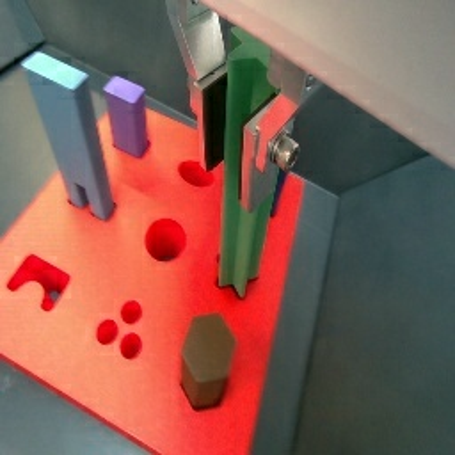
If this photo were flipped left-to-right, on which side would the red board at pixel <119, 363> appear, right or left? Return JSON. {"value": "right"}
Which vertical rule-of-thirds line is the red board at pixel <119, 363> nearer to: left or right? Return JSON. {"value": "left"}
